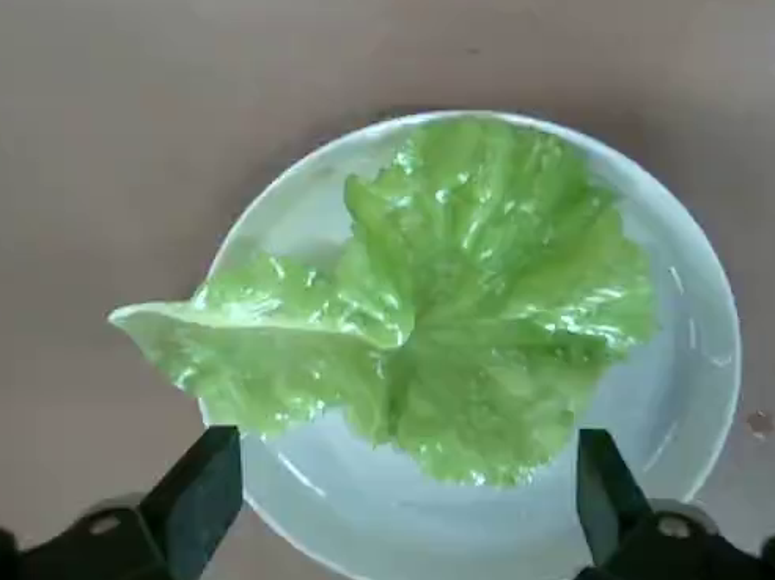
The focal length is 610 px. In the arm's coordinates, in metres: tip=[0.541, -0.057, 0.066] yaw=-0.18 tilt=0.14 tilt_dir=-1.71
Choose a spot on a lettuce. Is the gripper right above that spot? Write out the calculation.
Lettuce: pixel (428, 304)
Going straight down, the gripper lands at: (422, 349)
Offset right in the picture: about 0.003 m
Offset up in the picture: about 0.017 m
Picture right, in the arm's axes = (cos(yaw), sin(yaw)) = (cos(-0.18), sin(-0.18)) = (0.984, -0.179)
Picture up, in the arm's axes = (-sin(yaw), cos(yaw)) = (0.179, 0.984)
Move = offset right * picture right + offset up * picture up = 0.003 * (0.984, -0.179) + 0.017 * (0.179, 0.984) = (0.006, 0.016) m
Target = tip + move = (0.541, -0.057) + (0.006, 0.016) = (0.547, -0.041) m
Length of the move = sqrt(0.006^2 + 0.016^2) = 0.017 m
Lined up (within 0.02 m)? 0.017 < 0.02, so yes
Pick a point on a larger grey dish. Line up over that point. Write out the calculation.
Larger grey dish: pixel (676, 362)
Going straight down, the gripper lands at: (422, 349)
Offset right in the picture: about 0.089 m
Offset up in the picture: about -0.006 m
Picture right, in the arm's axes = (cos(yaw), sin(yaw)) = (cos(-0.18), sin(-0.18)) = (0.984, -0.179)
Picture up, in the arm's axes = (-sin(yaw), cos(yaw)) = (0.179, 0.984)
Move = offset right * picture right + offset up * picture up = 0.089 * (0.984, -0.179) + (-0.006) * (0.179, 0.984) = (0.087, -0.022) m
Target = tip + move = (0.541, -0.057) + (0.087, -0.022) = (0.628, -0.079) m
Length of the move = sqrt(0.087^2 + (-0.022)^2) = 0.090 m
Lined up before the move (within 0.02 m)? 0.090 >= 0.02, so no
